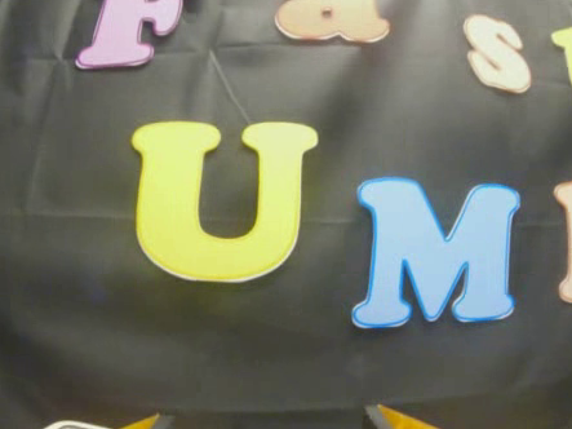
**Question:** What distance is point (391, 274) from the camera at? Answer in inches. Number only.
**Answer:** 29.3

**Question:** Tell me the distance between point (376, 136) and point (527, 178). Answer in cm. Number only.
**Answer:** 35.7

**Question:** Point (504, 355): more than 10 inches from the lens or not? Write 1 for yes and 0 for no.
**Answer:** 1

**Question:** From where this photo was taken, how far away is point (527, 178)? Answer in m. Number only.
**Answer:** 0.787

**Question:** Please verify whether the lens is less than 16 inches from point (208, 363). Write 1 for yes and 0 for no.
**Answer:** 0

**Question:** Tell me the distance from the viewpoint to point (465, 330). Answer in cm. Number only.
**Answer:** 73.5

